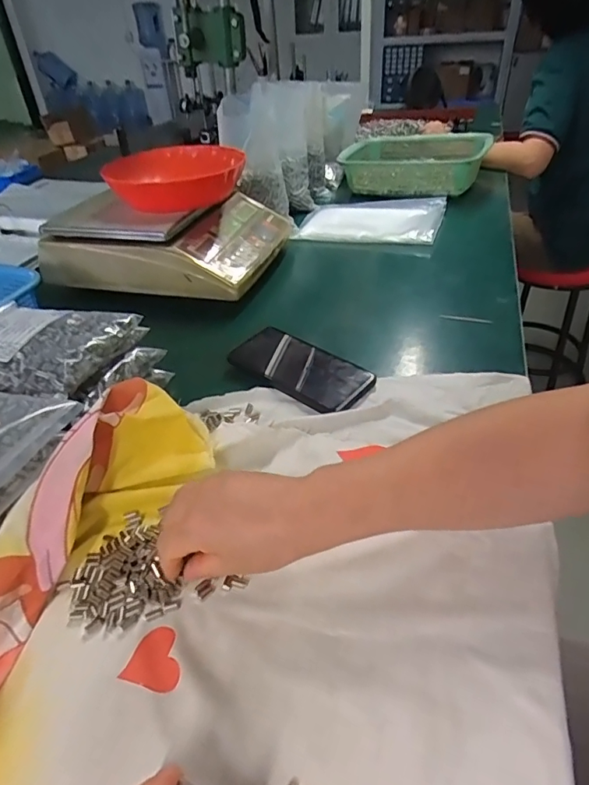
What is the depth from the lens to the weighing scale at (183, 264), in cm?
79.5
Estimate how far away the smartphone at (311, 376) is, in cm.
54.3
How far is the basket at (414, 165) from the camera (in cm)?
104.5
